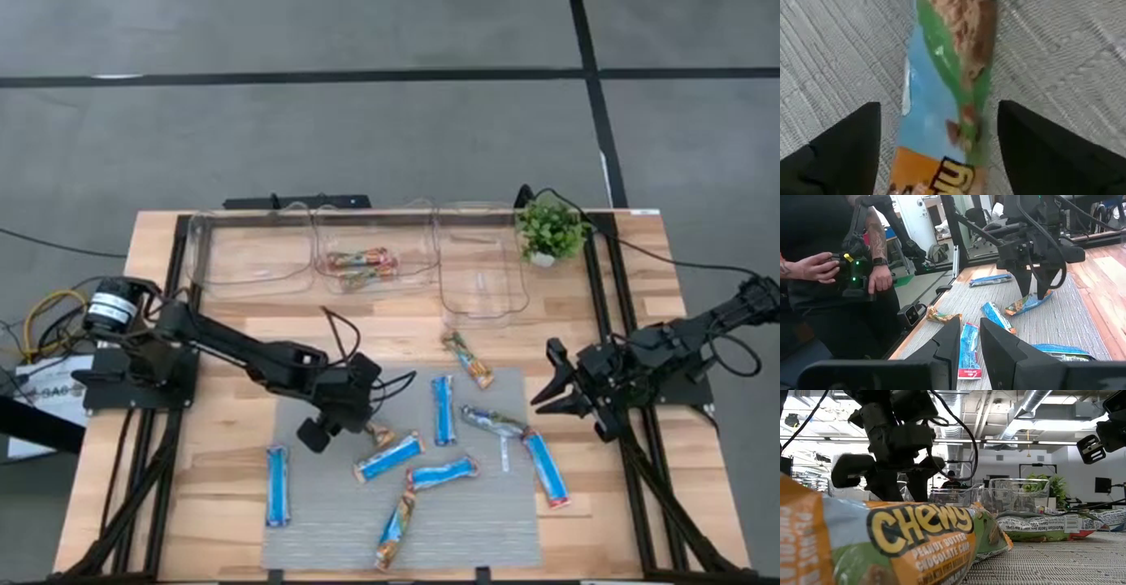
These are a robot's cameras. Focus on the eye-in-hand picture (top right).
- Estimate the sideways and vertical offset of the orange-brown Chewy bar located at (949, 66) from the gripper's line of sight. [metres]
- Right: 0.002 metres; up: 0.017 metres
